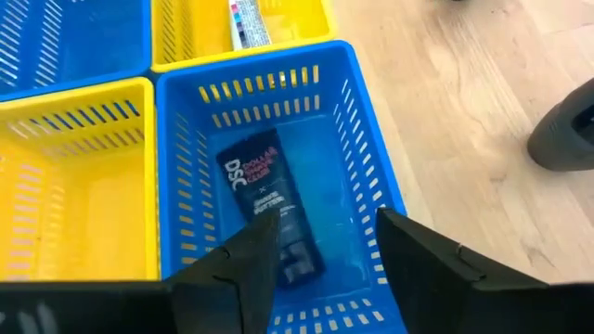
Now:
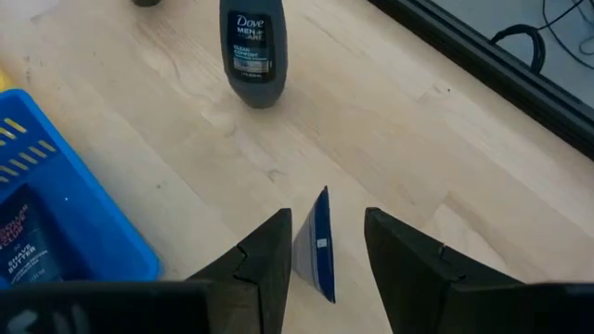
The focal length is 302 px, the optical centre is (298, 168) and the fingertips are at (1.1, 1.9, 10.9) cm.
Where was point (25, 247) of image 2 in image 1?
[272, 193]
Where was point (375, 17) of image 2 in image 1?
out of view
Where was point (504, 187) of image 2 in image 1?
out of view
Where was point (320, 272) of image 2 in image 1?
out of view
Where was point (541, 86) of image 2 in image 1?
out of view
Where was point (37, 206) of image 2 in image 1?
[281, 158]
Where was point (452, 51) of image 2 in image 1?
out of view
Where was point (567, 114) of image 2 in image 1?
out of view
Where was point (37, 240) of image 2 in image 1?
[283, 191]
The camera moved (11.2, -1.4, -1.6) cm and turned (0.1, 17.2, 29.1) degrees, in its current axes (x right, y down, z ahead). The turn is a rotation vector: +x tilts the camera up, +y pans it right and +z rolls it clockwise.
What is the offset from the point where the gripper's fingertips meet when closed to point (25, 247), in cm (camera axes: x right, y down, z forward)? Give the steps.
In image 1: (272, 193)
Lens distortion: small
With the camera's turn undone = (272, 193) rotated by (-0.1, -17.2, -29.1) degrees = (197, 229)
Shift in x = 197 − 25 = 172 px
Pixels from centre = 197 − 298 = -101 px
Depth = (focal length × move right − pixels from centre × move ahead) ÷ shift = (302 × 11.2 − (-101) × (-1.6)) ÷ 172 = (3382.4 − 161.6) ÷ 172 = 3220.8 ÷ 172 = 18.7 cm
Right of the camera ≈ -17.1 cm
Down from the camera ≈ 5.0 cm
From the fingertips = (right, down, depth) − fingertips = (-17.1, 5.0, 18.7) − (1.1, 1.9, 10.9) = (-18.2, 3.1, 7.8) cm
Between the fingers? no
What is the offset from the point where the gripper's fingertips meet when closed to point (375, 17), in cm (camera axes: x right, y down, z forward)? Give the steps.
In image 1: out of view, so can't triangulate
Depth by eye ≈ 29.7 cm
Right of the camera ≈ 7.7 cm
Down from the camera ≈ -15.0 cm
From the fingertips = (right, down, depth) − fingertips = (7.7, -15.0, 29.7) − (1.1, 1.9, 10.9) = (6.6, -16.9, 18.8) cm
Between the fingers? no
